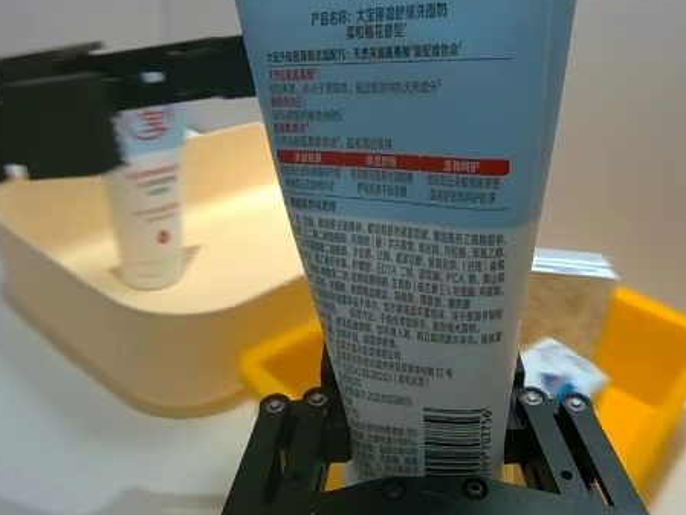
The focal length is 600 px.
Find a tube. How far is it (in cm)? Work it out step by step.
Position in the image: (142, 187)
Opposite edges: (109, 197), (181, 197)
Span in the image = 181 - 109 = 72 px
Real span ≈ 5.0 cm
Distance = focal length × real span / span in the image = 600 × 5.0 / 72 = 41.7 cm
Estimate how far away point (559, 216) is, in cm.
51.3
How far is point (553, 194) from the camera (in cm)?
51.0
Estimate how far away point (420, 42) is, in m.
0.09
